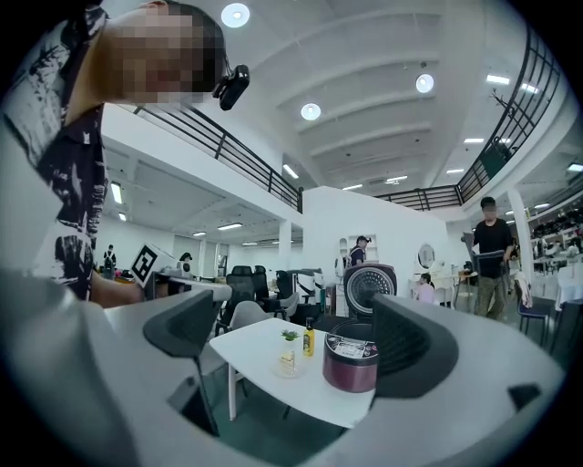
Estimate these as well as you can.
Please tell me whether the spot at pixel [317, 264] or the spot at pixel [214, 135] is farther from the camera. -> Of the pair the spot at pixel [317, 264] and the spot at pixel [214, 135], the one farther out is the spot at pixel [317, 264].
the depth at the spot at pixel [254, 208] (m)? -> The camera sees the spot at pixel [254, 208] at a depth of 2.97 metres.
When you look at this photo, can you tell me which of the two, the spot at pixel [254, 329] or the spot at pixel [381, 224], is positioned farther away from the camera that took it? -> Of the spot at pixel [254, 329] and the spot at pixel [381, 224], the more remote from the camera is the spot at pixel [381, 224].
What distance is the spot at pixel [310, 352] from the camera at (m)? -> Along the camera's viewing axis, the spot at pixel [310, 352] is 0.56 metres out.
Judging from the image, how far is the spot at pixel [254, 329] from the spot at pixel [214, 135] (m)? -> Measured point to point, the spot at pixel [254, 329] and the spot at pixel [214, 135] are 3.18 metres apart.
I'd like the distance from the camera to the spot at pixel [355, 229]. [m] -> The spot at pixel [355, 229] appears at a camera distance of 3.45 metres.
